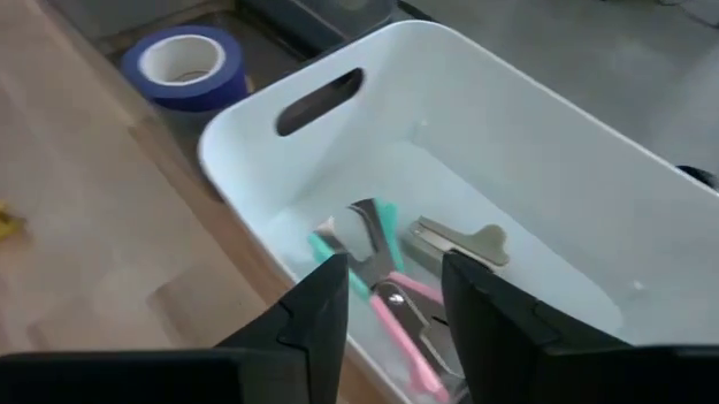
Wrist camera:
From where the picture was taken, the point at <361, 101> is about 21 cm away.
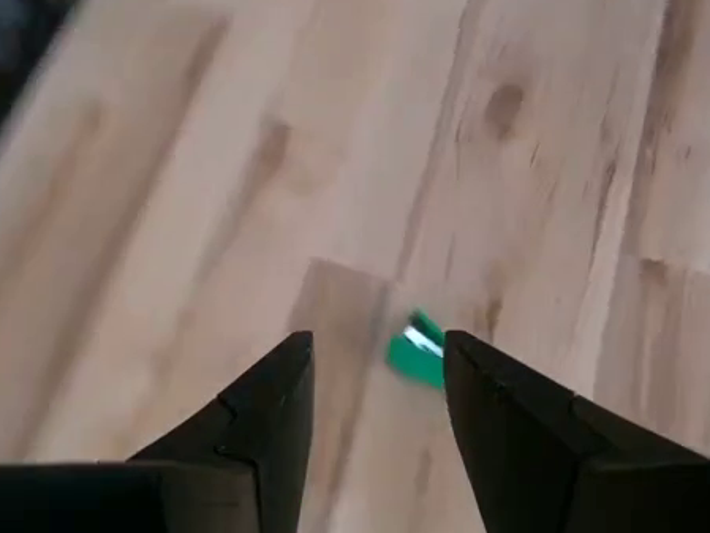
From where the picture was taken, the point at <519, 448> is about 7 cm away.
